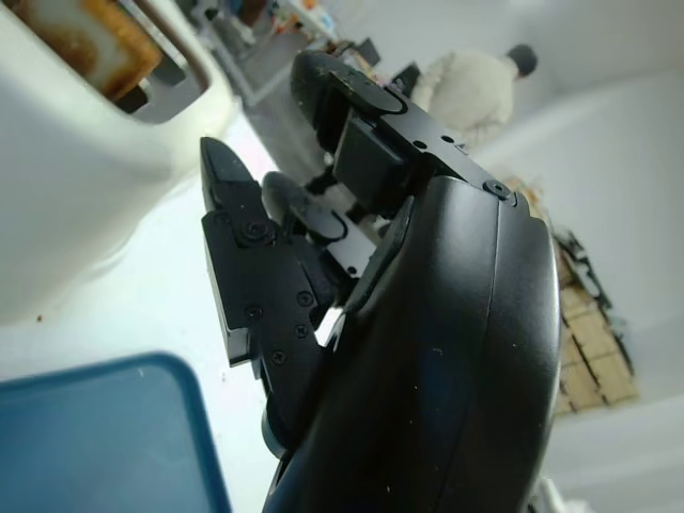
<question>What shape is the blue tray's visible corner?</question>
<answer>Rounded</answer>
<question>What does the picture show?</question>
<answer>A black robotic gripper is held over a white surface, near a white appliance with bread in its slot and a blue tray.</answer>
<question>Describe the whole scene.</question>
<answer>A black gripper with several fingers fills the middle of a tilted view. To its left are a white appliance holding browned bread and a blue tray on a white surface. In the blurry background, a person in a light top is near cluttered shelving, and brown boxes are stacked by a white wall.</answer>
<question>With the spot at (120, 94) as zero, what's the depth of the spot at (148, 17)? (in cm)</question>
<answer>The spot at (148, 17) is 2 cm farther back.</answer>
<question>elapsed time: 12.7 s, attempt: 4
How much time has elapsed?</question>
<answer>12.7 s</answer>
